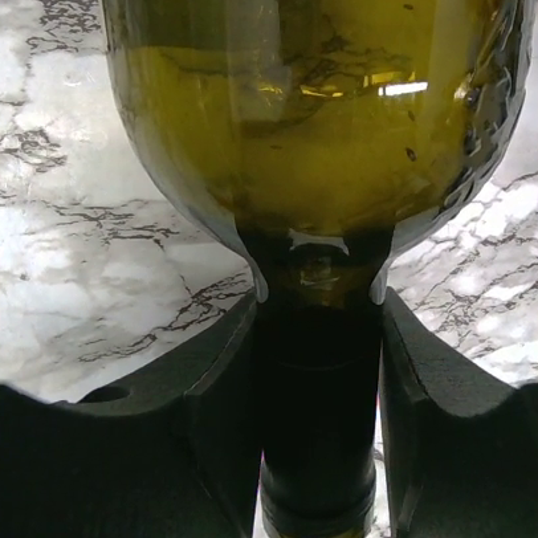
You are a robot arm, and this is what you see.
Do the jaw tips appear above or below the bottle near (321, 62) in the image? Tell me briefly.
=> In the image, the jaw tips are below the bottle near (321, 62).
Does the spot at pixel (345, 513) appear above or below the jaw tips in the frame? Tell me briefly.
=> The spot at pixel (345, 513) appears below the jaw tips in the frame.
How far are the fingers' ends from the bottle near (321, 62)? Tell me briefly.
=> Distance from the fingertips to the bottle near (321, 62): 8.1 centimeters.
